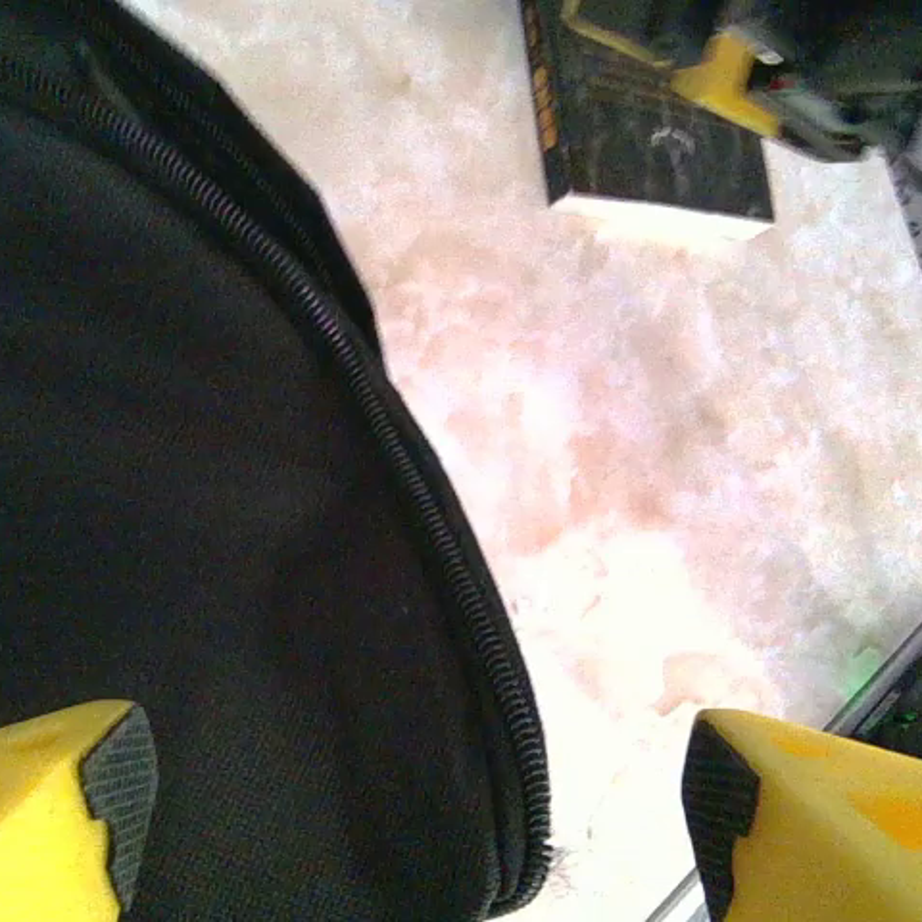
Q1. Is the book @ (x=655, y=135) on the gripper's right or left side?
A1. Right

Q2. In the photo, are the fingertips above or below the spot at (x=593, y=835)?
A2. Above

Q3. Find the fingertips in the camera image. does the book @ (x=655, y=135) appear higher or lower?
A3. Higher

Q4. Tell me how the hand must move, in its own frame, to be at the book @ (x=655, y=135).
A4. 11.4 centimeters right, then 5.7 centimeters up, then 32.6 centimeters forward

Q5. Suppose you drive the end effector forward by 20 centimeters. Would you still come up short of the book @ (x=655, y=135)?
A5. Yes

